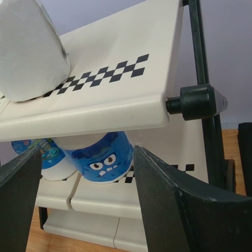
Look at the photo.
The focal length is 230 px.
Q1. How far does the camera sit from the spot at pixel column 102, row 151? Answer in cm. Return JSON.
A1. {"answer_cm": 34.4}

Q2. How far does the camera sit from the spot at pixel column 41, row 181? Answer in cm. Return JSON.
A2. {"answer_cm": 46.6}

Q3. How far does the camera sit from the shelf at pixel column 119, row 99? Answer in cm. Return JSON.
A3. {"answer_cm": 20.1}

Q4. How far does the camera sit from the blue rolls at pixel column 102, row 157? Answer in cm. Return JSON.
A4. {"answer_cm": 35.2}

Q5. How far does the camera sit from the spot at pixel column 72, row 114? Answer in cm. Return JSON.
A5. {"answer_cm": 21.5}

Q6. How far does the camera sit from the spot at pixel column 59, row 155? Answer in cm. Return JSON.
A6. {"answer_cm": 40.9}

